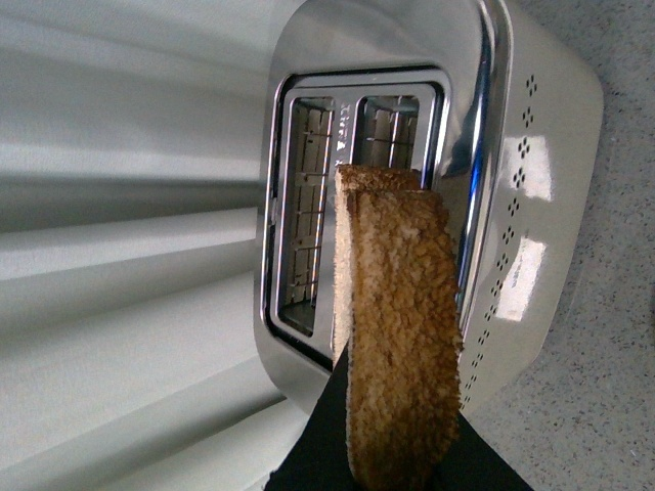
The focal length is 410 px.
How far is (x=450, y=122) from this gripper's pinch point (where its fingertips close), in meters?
0.110

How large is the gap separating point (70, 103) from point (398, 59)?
209mm

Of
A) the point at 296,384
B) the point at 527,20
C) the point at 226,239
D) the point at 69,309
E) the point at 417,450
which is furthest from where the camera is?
the point at 226,239

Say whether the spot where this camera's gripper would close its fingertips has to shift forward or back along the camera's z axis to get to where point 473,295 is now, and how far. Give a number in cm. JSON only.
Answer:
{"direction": "forward", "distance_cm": 8.1}

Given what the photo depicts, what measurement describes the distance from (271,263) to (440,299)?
0.219m

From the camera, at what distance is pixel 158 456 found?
1.366 feet

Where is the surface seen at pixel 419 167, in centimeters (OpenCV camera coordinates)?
(4.0, -3.7, 18.1)

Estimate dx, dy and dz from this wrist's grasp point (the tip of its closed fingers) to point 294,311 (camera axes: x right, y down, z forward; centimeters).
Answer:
(-3.1, 1.8, 17.3)

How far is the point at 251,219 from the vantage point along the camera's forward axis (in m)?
0.363

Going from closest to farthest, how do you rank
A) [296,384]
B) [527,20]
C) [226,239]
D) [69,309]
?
[527,20]
[296,384]
[69,309]
[226,239]

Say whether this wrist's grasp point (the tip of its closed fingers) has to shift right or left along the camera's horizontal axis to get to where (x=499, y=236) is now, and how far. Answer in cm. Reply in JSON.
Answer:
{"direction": "right", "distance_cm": 7.0}

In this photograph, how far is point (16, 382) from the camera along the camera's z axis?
26.1cm

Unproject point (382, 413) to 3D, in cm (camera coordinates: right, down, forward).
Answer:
(0.8, 2.5, 6.2)

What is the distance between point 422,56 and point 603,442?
1.028 ft

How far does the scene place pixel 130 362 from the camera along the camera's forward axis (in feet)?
1.026

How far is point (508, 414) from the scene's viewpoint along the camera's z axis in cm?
35.8

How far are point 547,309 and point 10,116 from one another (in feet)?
1.162

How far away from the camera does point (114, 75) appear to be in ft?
0.943

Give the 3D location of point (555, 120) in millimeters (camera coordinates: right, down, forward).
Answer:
(114, -65, 202)

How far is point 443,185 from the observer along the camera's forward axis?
0.569ft

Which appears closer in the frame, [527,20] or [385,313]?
[385,313]

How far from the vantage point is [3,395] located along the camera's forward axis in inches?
10.10

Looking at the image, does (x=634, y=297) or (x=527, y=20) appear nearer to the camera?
(x=527, y=20)

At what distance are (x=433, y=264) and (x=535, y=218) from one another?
0.173m

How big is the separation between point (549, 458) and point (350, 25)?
0.360 metres

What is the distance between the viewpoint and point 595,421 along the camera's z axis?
1.012 ft
